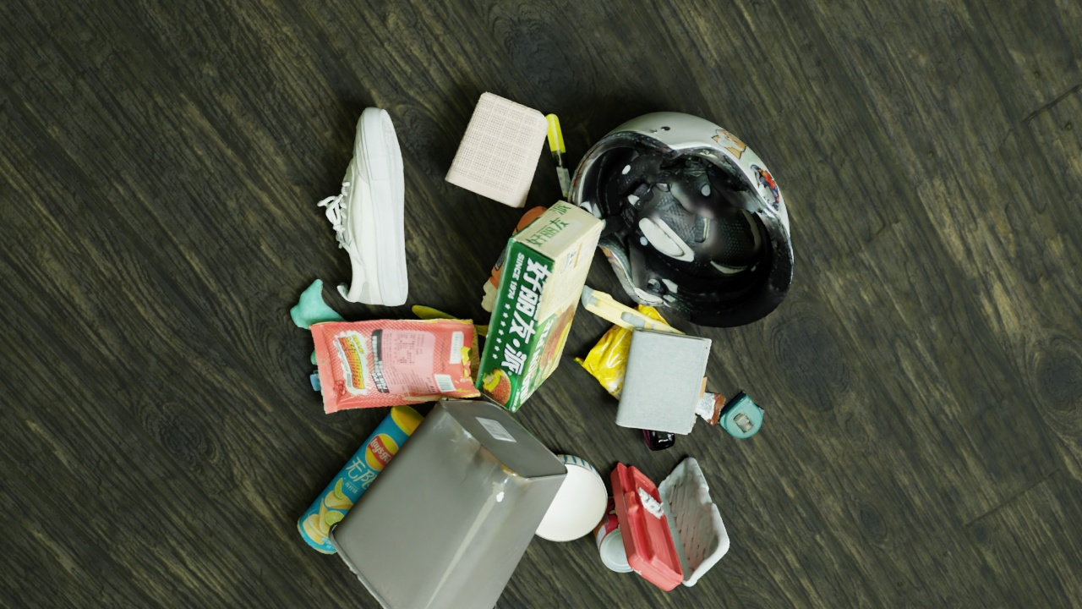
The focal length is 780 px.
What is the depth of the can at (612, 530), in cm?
105.6
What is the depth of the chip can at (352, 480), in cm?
102.5
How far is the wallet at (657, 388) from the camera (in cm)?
99.0
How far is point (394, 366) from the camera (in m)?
0.941
